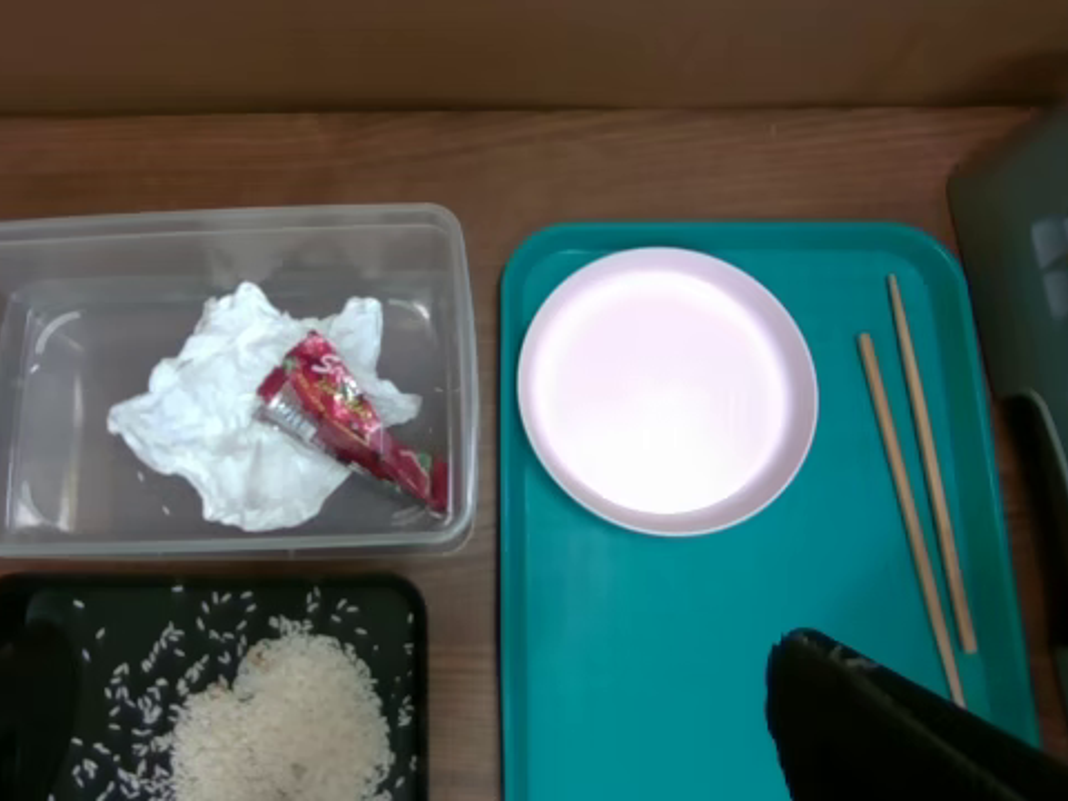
(1) To fix the centring error on the red wrapper, should the camera be rotated right or left?
Solution: Left.
(2) Suppose a camera move to centre the red wrapper is too small. Which side of centre will the red wrapper still be on, left or right?
Solution: Left.
